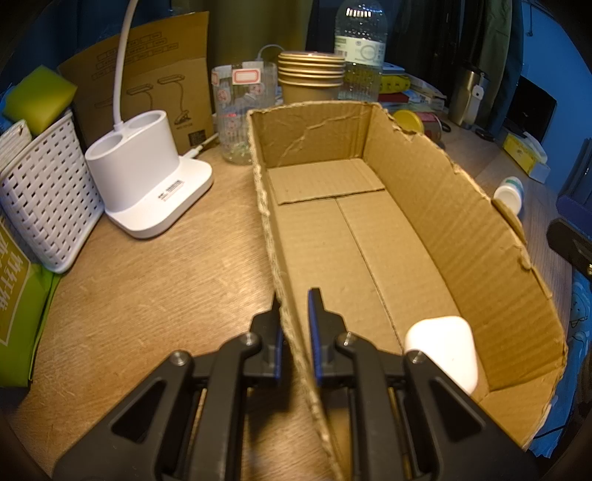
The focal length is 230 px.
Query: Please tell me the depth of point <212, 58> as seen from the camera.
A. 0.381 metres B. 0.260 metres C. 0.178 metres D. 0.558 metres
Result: B.
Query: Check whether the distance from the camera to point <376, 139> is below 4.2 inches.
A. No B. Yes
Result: A.
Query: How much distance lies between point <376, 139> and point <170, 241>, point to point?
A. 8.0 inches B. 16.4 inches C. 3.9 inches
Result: A.
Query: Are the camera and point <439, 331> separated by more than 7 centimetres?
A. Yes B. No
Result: A.
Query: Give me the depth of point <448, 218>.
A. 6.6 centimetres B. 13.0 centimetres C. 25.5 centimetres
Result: B.
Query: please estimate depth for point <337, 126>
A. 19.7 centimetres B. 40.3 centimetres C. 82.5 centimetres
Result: A.
